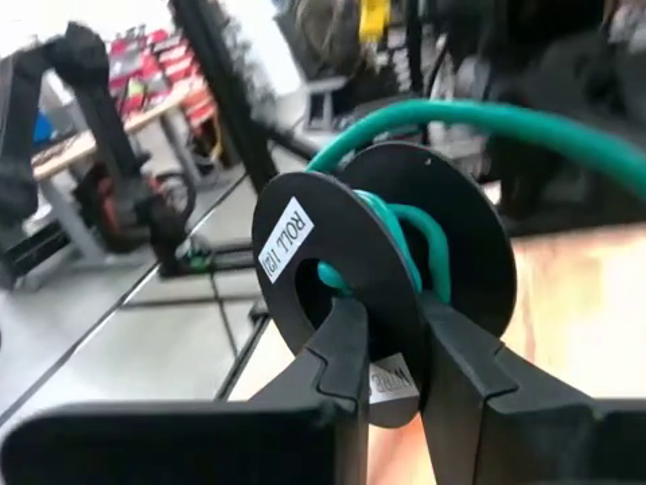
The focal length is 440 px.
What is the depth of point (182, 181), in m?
3.354
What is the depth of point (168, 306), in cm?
227.4
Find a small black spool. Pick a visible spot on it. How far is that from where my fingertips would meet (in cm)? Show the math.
Where the fingertips would meet: at (384, 314), depth ≈ 10.9 cm
Small black spool: at (396, 169), depth ≈ 11.5 cm
Forward = object depth - fingertip depth = 11.5 - 10.9 = 0.6 cm
Right of the fingertips ≈ 0.4 cm
Down from the fingertips ≈ -3.7 cm
Straight-line distance = √(forward² + right² + down²) = √(0.6² + 0.4² + (-3.7)²) = 3.8 cm
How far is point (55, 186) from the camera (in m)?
2.793
